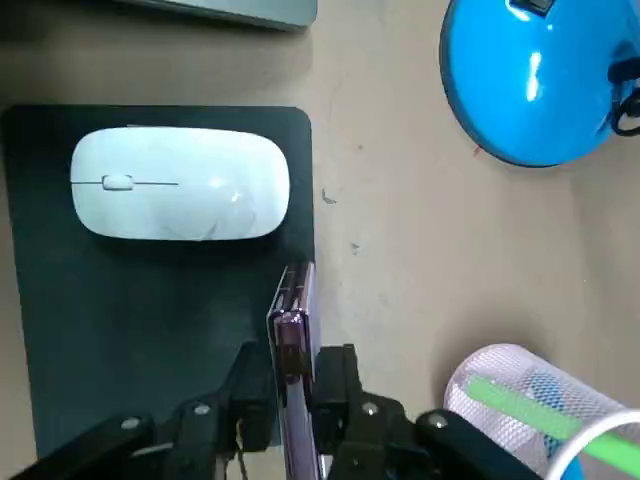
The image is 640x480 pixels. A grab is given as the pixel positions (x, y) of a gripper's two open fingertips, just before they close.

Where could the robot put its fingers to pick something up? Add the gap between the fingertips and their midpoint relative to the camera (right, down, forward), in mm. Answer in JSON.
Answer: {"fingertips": [[186, 114], [189, 256]], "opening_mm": 78, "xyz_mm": [-75, -32, 213]}

